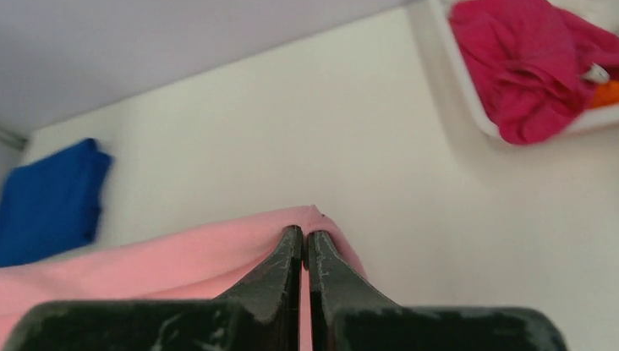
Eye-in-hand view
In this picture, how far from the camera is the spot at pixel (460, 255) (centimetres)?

approximately 44.1 cm

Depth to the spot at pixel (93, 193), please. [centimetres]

approximately 68.0 cm

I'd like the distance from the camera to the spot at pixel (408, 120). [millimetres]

approximately 546 mm

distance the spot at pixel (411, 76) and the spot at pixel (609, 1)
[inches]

approximately 10.0 in

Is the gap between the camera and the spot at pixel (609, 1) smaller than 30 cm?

no

